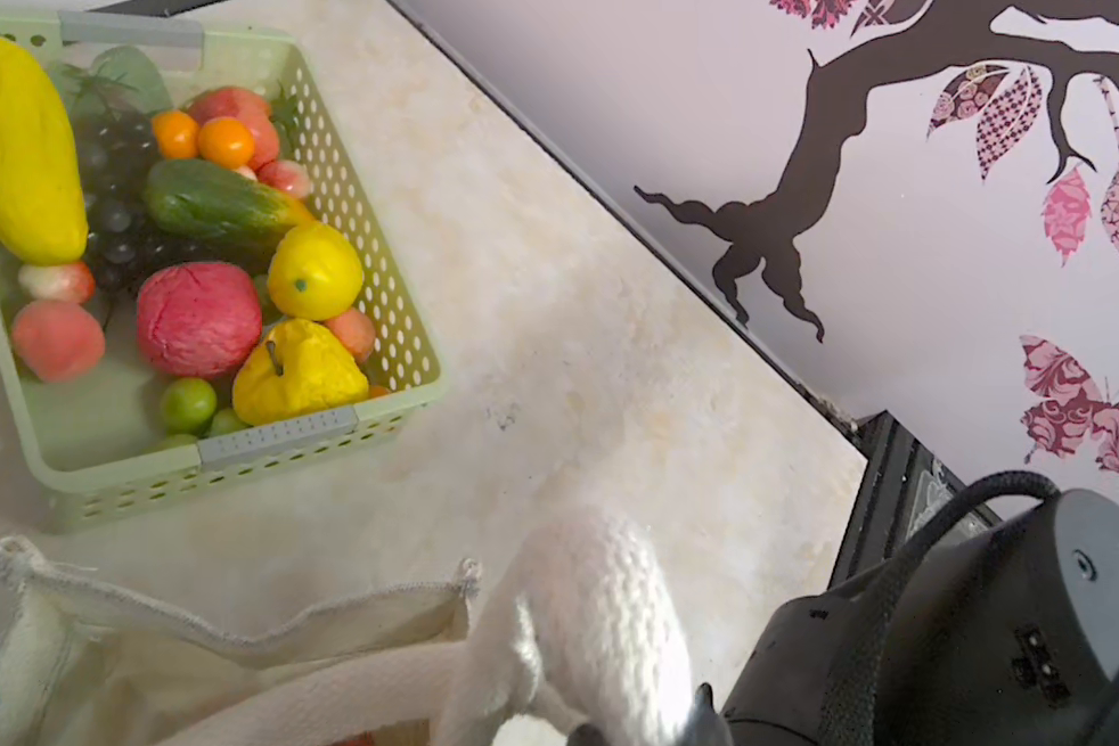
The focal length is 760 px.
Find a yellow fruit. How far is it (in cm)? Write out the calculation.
Position in the image: (315, 278)
Endpoints: (302, 317), (331, 228)
Span in the image = √((331 - 302)² + (317 - 228)²) = 94 px
Physical span ≈ 5.2 cm
Depth = focal length · physical span / span in the image = 760 · 5.2 / 94 = 42.0 cm
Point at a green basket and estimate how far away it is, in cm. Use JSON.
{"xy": [86, 420], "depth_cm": 42.9}
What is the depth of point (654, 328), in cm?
71.6
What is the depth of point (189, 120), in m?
0.510
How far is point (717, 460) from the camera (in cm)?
66.7
